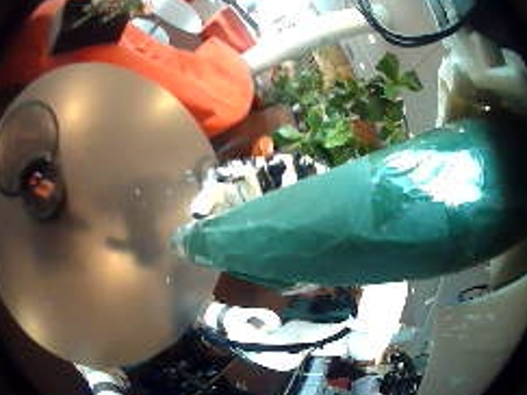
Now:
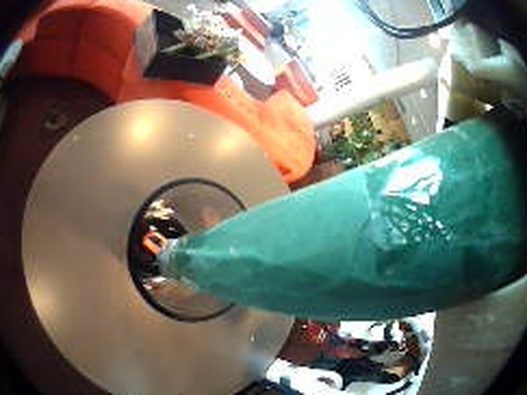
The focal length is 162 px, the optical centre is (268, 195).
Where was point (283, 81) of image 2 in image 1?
[214, 29]
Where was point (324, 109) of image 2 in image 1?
[263, 54]
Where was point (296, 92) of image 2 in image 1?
[229, 38]
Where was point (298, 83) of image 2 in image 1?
[232, 29]
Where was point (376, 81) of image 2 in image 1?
[320, 23]
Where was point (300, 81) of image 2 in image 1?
[235, 27]
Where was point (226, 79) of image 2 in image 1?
[143, 34]
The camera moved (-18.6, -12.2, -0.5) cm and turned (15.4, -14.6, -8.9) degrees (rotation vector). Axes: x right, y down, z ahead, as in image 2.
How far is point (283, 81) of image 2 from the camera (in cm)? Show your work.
Same point in image 1: (214, 29)
Lens distortion: too large to triangulate
Estimated depth ≈ 285.8 cm
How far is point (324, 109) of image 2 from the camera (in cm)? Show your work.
Same point in image 1: (263, 54)
Lens distortion: too large to triangulate
Estimated depth ≈ 279.3 cm
